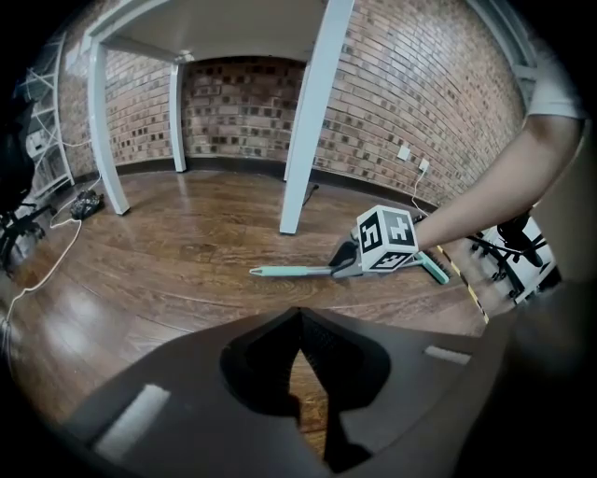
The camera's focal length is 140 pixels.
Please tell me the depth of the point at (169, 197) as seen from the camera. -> about 50.8 cm
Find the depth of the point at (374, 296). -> about 34.1 cm
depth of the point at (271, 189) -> about 70.7 cm
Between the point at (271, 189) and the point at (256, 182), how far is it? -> about 12.7 cm
